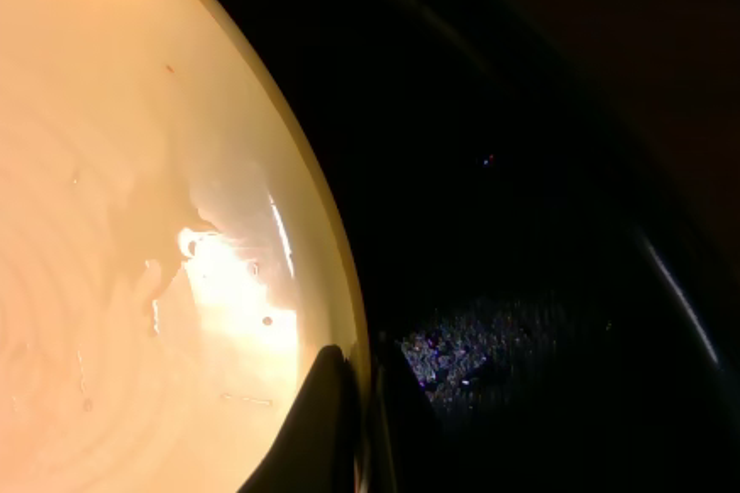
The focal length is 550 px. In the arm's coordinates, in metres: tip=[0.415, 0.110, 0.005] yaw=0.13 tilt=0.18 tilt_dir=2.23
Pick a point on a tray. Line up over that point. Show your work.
Tray: pixel (537, 222)
Going straight down, the gripper lands at: (348, 360)
Gap right in the picture ≈ 0.032 m
Gap up in the picture ≈ 0.028 m
Picture right, in the arm's axes = (cos(yaw), sin(yaw)) = (cos(0.13), sin(0.13)) = (0.992, 0.130)
Picture up, in the arm's axes = (-sin(yaw), cos(yaw)) = (-0.130, 0.992)
Move = gap right × picture right + gap up × picture up = 0.032 × (0.992, 0.130) + 0.028 × (-0.130, 0.992) = (0.028, 0.032) m
New position = tip + move = (0.415, 0.110) + (0.028, 0.032) = (0.443, 0.142) m
Distance to move = √(0.028² + 0.032²) = 0.043 m
Already lined up (within 0.02 m)? 0.043 ≥ 0.02, so no
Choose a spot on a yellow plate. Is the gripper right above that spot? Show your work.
Yellow plate: pixel (11, 188)
Going straight down, the gripper lands at: (348, 360)
Gap right in the picture ≈ -0.065 m
Gap up in the picture ≈ 0.031 m
Picture right, in the arm's axes = (cos(yaw), sin(yaw)) = (cos(0.13), sin(0.13)) = (0.992, 0.130)
Picture up, in the arm's axes = (-sin(yaw), cos(yaw)) = (-0.130, 0.992)
Move = gap right × picture right + gap up × picture up = -0.065 × (0.992, 0.130) + 0.031 × (-0.130, 0.992) = (-0.069, 0.022) m
New position = tip + move = (0.415, 0.110) + (-0.069, 0.022) = (0.346, 0.132) m
Distance to move = √((-0.069)² + 0.022²) = 0.072 m
Lined up (within 0.02 m)? 0.072 ≥ 0.02, so no
